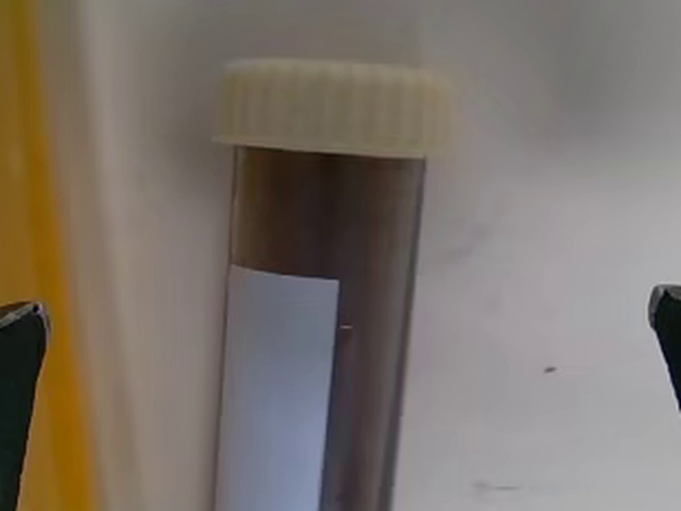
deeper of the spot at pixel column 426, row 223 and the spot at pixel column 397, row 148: spot at pixel column 426, row 223
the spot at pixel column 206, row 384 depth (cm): 14.7
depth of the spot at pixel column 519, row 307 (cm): 14.1
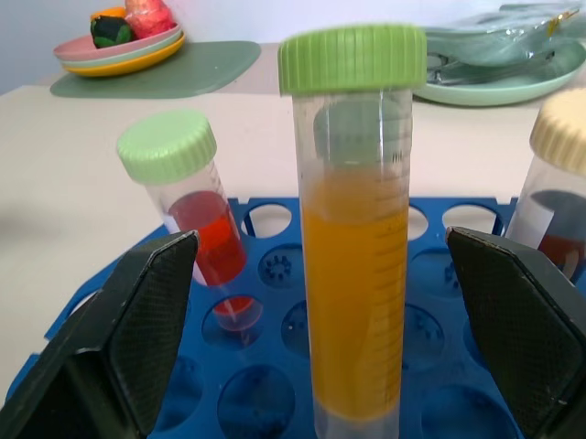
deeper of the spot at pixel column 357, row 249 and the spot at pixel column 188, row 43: spot at pixel column 188, row 43
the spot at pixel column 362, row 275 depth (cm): 8.3
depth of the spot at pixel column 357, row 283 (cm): 8.4
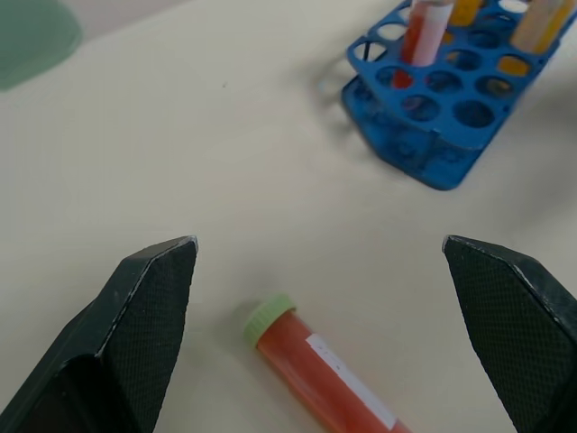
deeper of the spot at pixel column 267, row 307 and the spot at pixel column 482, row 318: spot at pixel column 267, row 307
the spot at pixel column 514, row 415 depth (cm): 7.1
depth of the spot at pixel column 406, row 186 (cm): 26.5
